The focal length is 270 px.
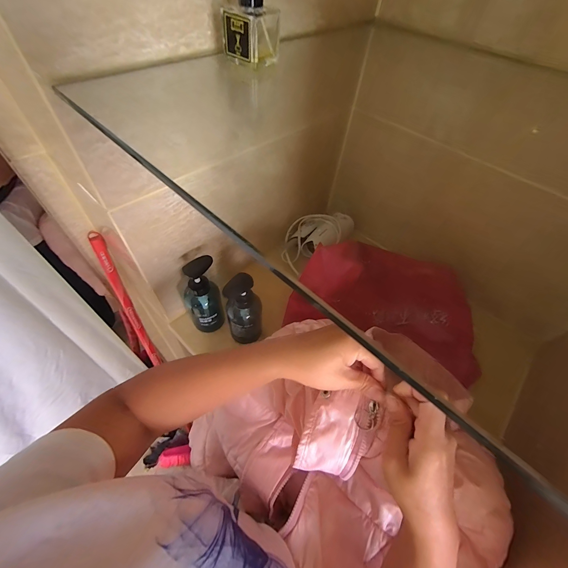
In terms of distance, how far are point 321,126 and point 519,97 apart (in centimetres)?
31.8

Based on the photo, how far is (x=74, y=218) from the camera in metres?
0.487

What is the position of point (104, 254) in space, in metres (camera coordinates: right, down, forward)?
(-0.359, -0.059, 0.540)

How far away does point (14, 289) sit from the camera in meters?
0.574

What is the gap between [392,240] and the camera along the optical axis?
0.726 m

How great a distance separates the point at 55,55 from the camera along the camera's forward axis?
0.228 metres

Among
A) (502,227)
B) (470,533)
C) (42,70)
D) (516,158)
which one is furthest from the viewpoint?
(502,227)

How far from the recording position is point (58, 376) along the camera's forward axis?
73.5 cm

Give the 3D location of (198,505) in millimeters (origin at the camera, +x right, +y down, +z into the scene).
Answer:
(-78, 203, 247)

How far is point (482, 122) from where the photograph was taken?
1.578 ft

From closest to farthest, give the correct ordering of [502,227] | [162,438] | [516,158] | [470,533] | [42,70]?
[42,70]
[470,533]
[516,158]
[502,227]
[162,438]

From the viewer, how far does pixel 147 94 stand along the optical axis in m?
0.288

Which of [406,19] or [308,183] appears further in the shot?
[308,183]

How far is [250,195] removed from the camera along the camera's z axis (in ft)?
1.672

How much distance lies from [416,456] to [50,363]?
86.8 cm

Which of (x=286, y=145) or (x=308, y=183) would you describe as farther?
(x=308, y=183)

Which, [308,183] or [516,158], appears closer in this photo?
[516,158]

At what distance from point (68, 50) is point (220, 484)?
1.812 ft

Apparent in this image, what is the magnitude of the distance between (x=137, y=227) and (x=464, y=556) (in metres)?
0.570

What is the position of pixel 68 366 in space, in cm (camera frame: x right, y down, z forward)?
(-59.0, 22.6, 74.1)

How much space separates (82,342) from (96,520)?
2.211 feet

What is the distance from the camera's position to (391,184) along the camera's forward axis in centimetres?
65.0

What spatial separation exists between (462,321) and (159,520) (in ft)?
1.826
